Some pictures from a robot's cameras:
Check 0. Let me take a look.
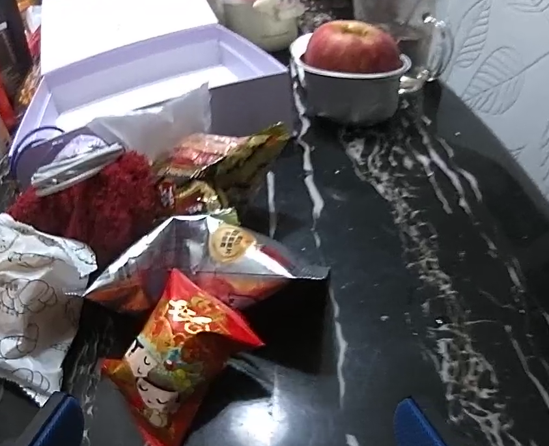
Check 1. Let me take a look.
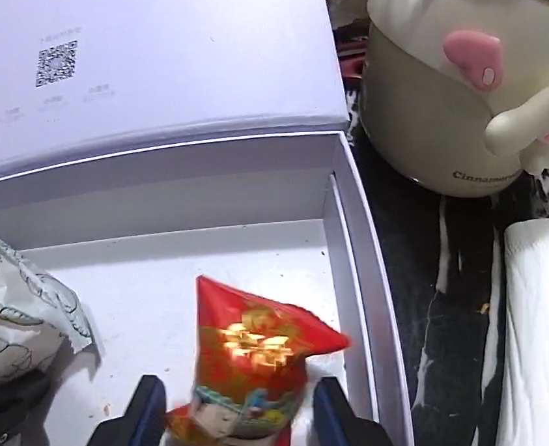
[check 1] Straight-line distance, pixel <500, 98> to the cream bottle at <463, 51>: 2 centimeters.
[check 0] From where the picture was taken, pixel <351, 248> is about 23 centimeters away.
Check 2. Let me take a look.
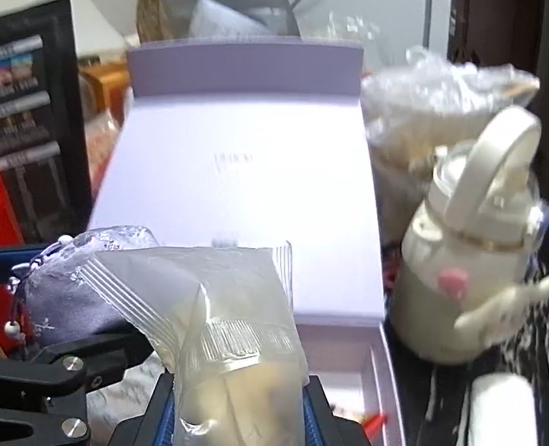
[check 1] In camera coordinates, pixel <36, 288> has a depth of 13 centimeters.
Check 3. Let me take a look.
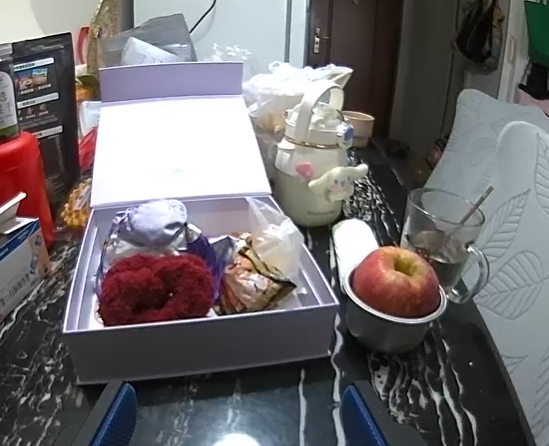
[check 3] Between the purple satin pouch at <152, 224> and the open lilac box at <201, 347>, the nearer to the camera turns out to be the open lilac box.
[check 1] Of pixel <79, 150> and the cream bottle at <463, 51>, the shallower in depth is the cream bottle at <463, 51>.
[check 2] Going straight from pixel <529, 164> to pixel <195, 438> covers 26 centimeters.
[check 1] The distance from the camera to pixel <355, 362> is 13 centimeters.
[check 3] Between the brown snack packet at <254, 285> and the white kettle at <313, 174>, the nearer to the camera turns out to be the brown snack packet.
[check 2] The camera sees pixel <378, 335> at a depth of 25 centimeters.
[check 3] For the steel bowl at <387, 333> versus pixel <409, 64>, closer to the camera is the steel bowl at <387, 333>.
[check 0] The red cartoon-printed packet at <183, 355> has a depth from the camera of 14 centimeters.
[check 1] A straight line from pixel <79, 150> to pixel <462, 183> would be 16 centimeters long.
